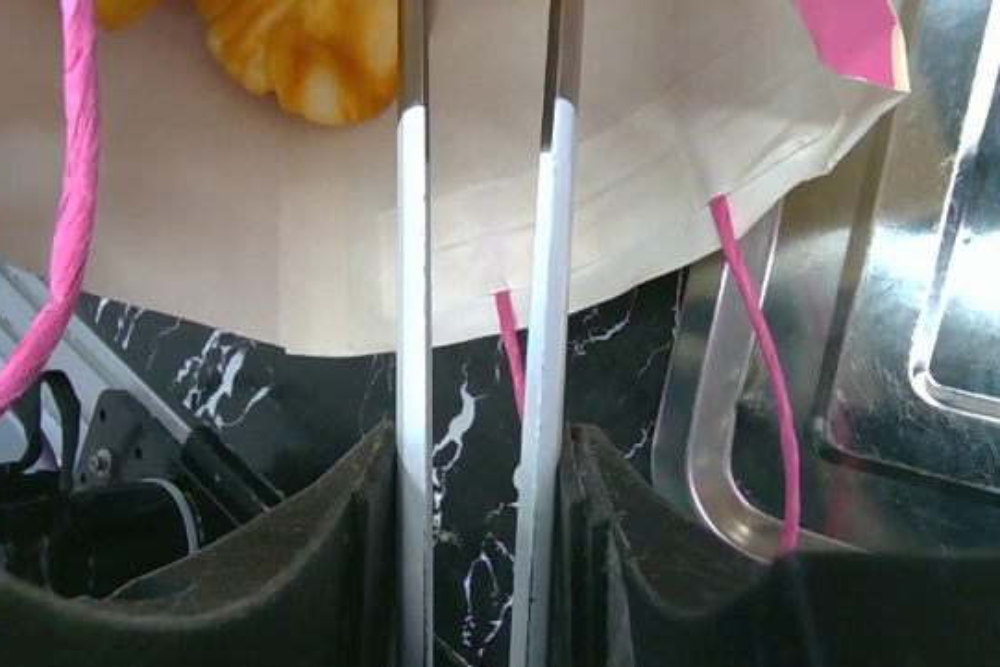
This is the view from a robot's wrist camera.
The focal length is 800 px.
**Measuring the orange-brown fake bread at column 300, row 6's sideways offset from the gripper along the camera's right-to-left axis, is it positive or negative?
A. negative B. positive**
B

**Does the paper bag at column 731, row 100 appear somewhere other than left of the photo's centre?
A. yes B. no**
A

